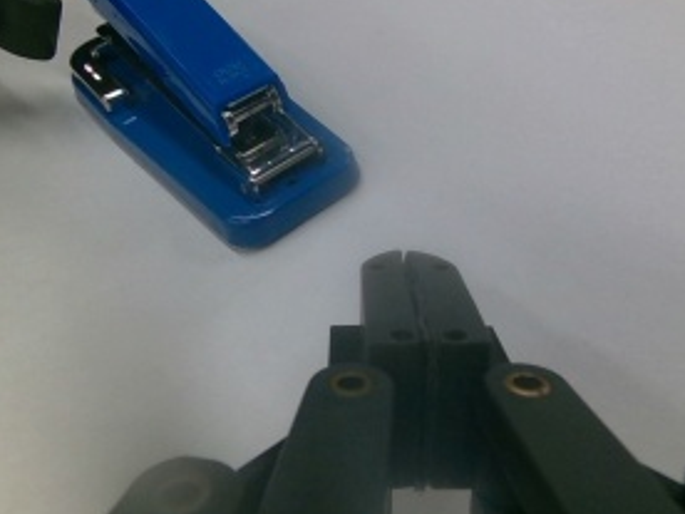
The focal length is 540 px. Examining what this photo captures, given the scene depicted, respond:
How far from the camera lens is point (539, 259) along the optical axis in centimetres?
15.1

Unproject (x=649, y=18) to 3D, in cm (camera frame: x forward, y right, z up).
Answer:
(22.1, 12.8, 9.9)

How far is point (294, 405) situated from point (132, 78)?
141 mm

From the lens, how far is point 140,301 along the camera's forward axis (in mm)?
156

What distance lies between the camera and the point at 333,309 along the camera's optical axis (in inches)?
5.82

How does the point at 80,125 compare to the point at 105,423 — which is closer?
the point at 105,423

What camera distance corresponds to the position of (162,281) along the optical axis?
0.525 ft

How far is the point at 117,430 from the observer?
13.2 cm

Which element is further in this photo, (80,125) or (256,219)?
(80,125)

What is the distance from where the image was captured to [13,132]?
216 mm

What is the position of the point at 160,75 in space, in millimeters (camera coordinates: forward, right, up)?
(172, -58, 57)

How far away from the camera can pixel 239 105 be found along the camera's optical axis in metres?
0.15

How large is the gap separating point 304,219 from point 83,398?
0.08 meters

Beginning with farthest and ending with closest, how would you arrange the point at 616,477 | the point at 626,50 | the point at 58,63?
1. the point at 58,63
2. the point at 626,50
3. the point at 616,477

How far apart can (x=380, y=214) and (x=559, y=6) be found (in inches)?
5.65

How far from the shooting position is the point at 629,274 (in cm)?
14.4

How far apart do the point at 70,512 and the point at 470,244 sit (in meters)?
0.12

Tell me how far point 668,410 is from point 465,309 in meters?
0.07

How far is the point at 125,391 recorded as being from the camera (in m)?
0.14

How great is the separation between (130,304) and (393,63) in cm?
13.8

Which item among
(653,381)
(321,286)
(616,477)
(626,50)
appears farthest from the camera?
(626,50)

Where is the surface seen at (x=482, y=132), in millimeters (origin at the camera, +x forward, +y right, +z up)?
(187, 49, 43)

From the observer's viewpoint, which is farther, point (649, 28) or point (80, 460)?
point (649, 28)
